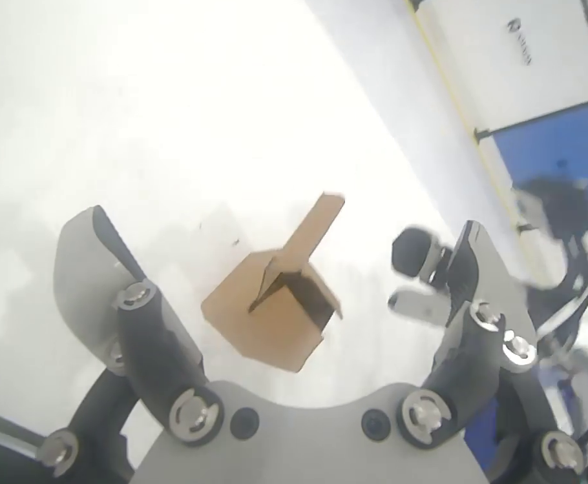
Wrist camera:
Q1. Tell me: pixel (494, 215) or pixel (415, 200), which is nearer the camera?
A1. pixel (415, 200)

Q2. Tell me: pixel (0, 230) or pixel (254, 413), which is nearer the camera?
A2. pixel (254, 413)

Q3. Tell me: pixel (424, 317) or pixel (433, 72), which is nearer the camera?
A3. pixel (424, 317)

Q4. Could you estimate how far pixel (55, 311) is from the camera?
A4. 23.6 centimeters

Q5. how far apart pixel (254, 413) and pixel (494, 215)
A5. 382.9 centimeters

